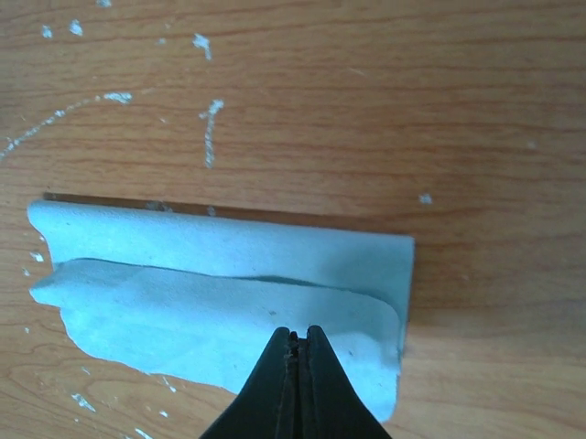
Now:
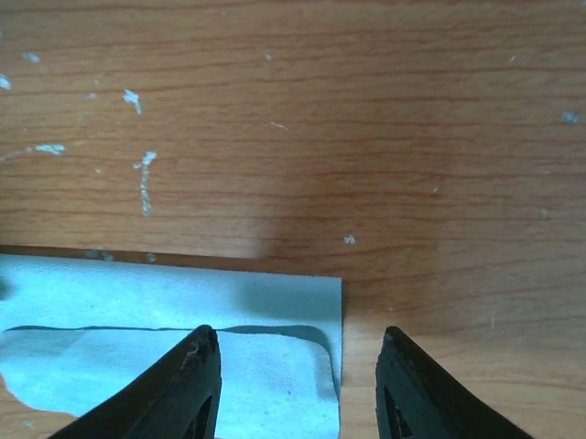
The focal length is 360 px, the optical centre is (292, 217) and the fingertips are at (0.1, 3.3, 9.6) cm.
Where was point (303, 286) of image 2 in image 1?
[371, 245]
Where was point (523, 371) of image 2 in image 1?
out of view
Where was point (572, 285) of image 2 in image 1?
out of view
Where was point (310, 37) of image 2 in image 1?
out of view
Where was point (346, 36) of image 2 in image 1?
out of view
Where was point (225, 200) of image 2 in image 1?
[293, 153]
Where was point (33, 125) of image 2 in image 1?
[102, 73]
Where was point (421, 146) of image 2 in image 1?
[519, 95]
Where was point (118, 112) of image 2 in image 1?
[187, 57]
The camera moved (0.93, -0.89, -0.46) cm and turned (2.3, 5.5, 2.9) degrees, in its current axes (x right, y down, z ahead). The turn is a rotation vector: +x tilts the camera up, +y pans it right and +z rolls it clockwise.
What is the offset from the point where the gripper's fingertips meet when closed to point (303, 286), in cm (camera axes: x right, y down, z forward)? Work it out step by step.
Same point in image 1: (371, 245)
Lens distortion: small
Corrected for the turn = (371, 245) rotated by (-2.3, -5.5, -2.9) degrees = (337, 256)
Shift in x = 337 - 303 = 34 px
Pixels from centre = 337 - 292 = 45 px
Depth = (focal length × move right - pixels from centre × move ahead) / shift = (360 × 0.93 - 45 × (-0.46)) / 34 = (334.8 - (-20.7)) / 34 = 355.5 / 34 = 10.5 cm
Right of the camera = (x - centre x) × depth / focal length = (303 - 292) × 10.5 / 360 = 0.3 cm
Down from the camera = (y - centre y) × depth / focal length = (286 - 217) × 10.5 / 360 = 2.0 cm
From the fingertips = (right, down, depth) - fingertips = (0.3, 2.0, 10.5) - (0.1, 3.3, 9.6) = (0.2, -1.3, 0.9) cm
Would the fingertips close on that exact spot? maybe
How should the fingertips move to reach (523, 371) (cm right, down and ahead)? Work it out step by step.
Same point in image 1: out of view, so can't triangulate
Estimated depth ≈ 10.0 cm
Right of the camera = (x - centre x) × depth / focal length = (523 - 292) × 10.0 / 360 = 6.4 cm
Down from the camera = (y - centre y) × depth / focal length = (371 - 217) × 10.0 / 360 = 4.3 cm
From the fingertips = (right, down, depth) - fingertips = (6.4, 4.3, 10.0) - (0.1, 3.3, 9.6) = (6.3, 1.0, 0.4) cm
Would the fingertips close on that exact spot? no
